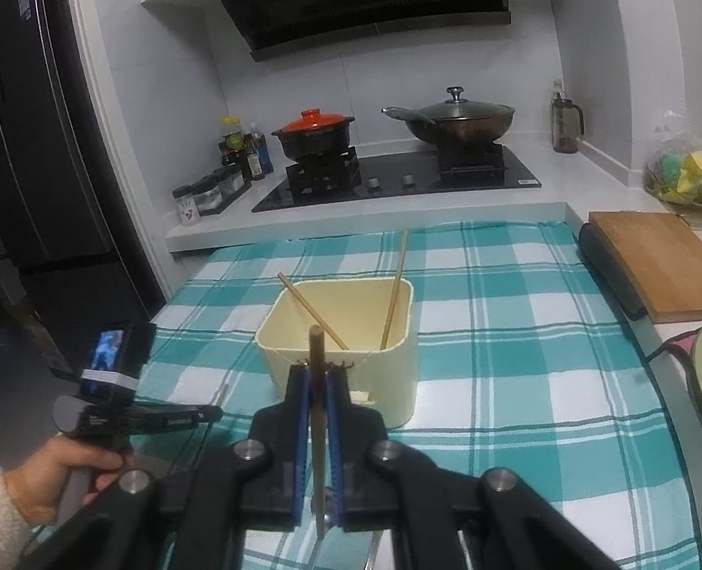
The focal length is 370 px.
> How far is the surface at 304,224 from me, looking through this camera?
Approx. 85.3 cm.
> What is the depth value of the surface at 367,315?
Approx. 46.6 cm.
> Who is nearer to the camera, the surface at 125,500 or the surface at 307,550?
The surface at 125,500.
